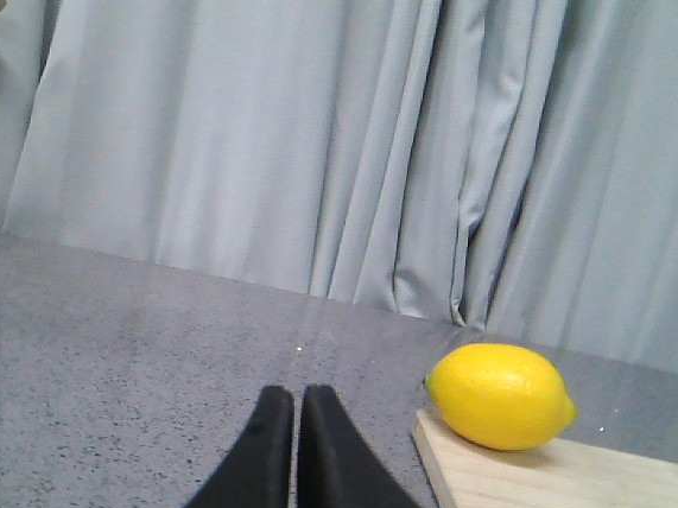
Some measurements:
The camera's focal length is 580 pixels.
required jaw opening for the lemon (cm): 7.5
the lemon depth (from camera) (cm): 35.8
